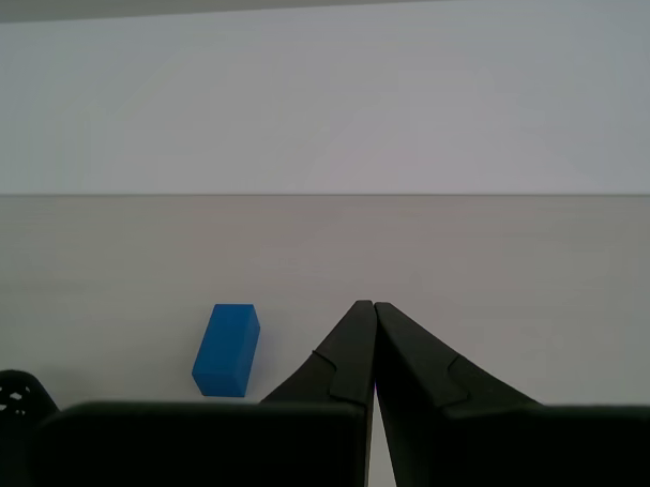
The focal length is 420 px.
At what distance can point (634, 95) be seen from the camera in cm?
43.9

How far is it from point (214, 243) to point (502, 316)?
34.5cm

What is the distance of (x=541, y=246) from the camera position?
0.474 meters

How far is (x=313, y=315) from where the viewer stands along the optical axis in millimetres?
430

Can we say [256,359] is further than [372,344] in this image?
Yes

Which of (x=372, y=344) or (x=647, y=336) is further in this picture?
(x=647, y=336)

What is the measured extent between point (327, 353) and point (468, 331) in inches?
14.21

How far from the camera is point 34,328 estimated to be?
0.447 m

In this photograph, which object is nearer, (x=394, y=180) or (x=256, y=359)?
(x=256, y=359)

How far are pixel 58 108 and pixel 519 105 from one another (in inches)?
21.99

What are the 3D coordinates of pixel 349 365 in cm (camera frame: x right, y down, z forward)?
(0.4, 2.0, 6.9)

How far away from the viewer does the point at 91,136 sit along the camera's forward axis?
54.5cm

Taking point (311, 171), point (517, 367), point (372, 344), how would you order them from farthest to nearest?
point (311, 171) → point (517, 367) → point (372, 344)

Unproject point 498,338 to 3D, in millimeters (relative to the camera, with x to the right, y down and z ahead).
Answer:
(166, 91, 391)

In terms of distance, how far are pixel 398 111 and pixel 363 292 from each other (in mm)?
216

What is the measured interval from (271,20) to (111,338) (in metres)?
0.370

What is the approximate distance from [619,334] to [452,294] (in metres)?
0.158

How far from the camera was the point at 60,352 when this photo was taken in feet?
1.386

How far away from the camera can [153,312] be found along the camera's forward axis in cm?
45.3

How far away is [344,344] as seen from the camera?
7.7cm

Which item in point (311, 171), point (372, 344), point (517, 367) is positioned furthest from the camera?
point (311, 171)

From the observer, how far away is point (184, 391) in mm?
381

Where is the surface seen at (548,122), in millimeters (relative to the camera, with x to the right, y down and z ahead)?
(260, -141, 470)
